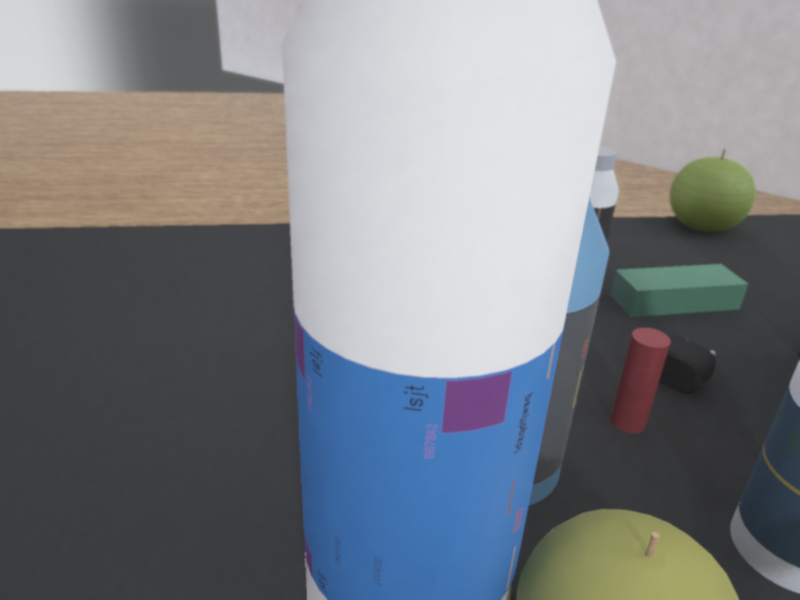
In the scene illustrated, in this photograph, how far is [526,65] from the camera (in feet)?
0.46

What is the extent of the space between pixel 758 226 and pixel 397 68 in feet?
2.22

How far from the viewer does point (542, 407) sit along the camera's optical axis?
0.671 ft

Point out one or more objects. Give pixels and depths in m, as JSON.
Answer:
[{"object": "cylinder", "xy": [639, 379], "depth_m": 0.375}]

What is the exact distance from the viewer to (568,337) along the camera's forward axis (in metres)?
0.29

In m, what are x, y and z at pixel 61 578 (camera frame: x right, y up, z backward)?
(-0.152, -0.125, -0.291)

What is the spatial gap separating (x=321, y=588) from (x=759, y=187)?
135.53 inches

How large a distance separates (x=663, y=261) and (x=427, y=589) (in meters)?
0.47

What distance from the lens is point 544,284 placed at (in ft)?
0.56

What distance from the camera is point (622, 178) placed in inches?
126.37

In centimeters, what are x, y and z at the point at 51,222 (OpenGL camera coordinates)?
(-132.7, 29.5, -246.5)

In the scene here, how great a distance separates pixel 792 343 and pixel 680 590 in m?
0.35

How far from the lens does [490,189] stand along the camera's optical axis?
14.9 cm

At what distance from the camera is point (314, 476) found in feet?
0.72

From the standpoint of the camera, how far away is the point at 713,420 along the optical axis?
16.04 inches

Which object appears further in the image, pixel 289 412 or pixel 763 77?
pixel 763 77

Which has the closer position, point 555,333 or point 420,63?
point 420,63

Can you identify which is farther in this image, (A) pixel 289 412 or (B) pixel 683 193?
(B) pixel 683 193
